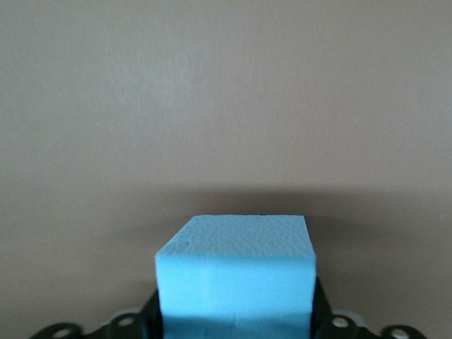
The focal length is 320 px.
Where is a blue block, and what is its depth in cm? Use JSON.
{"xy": [237, 273], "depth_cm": 11.9}
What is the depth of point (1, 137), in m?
0.160
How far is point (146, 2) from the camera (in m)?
0.159
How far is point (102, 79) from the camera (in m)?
0.162
